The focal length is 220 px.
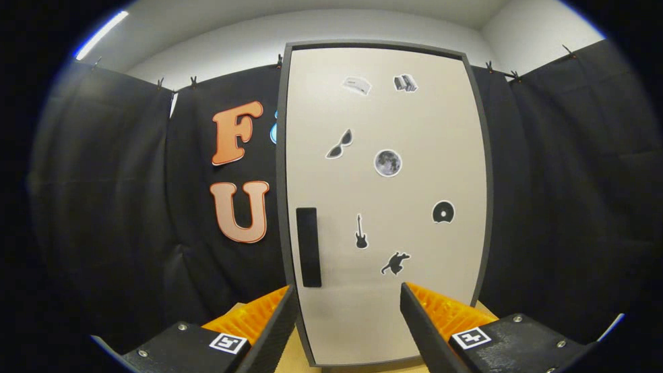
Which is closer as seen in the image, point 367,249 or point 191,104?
point 367,249

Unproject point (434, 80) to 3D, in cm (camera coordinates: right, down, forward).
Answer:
(18.1, -22.3, 32.5)

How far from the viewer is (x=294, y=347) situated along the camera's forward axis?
499 mm

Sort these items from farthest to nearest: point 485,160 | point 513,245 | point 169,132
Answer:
1. point 169,132
2. point 513,245
3. point 485,160

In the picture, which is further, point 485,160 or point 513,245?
point 513,245

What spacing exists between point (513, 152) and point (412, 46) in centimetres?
84.9

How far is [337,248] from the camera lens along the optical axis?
0.327 meters

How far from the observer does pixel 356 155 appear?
328 millimetres

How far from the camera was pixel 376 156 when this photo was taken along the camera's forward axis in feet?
1.073

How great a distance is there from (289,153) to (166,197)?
93.1 cm

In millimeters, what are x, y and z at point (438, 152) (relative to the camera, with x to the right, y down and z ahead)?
(172, -66, 324)

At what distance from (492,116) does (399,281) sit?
1041 millimetres

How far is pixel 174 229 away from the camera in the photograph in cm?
86.5

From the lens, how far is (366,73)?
1.080ft

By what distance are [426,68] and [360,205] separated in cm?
31.3

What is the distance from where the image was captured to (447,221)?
322 millimetres

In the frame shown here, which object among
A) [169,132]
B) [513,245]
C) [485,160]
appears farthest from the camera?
[169,132]

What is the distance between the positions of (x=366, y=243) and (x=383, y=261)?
1.80 inches

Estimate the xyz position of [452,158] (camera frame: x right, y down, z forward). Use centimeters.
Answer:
(19.8, -5.5, 32.3)

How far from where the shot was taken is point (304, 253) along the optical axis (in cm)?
32.0

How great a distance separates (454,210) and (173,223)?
1135 mm

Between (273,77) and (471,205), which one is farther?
(273,77)

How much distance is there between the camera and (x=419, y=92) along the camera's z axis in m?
0.325
